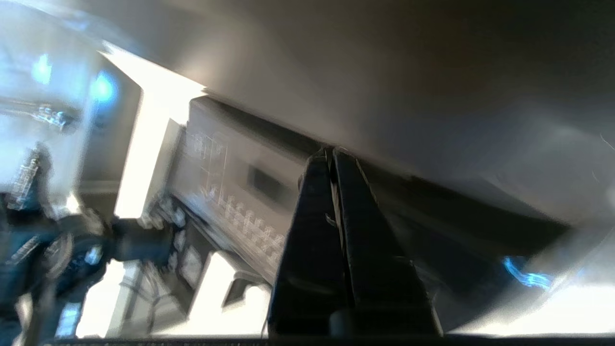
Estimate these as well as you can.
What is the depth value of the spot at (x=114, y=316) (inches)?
30.2
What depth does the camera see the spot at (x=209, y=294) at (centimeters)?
45.9
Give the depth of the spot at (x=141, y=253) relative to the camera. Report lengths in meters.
0.509
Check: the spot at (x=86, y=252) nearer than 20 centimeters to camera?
no
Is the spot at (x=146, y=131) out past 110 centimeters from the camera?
no
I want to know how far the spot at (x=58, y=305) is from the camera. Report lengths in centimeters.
44.0
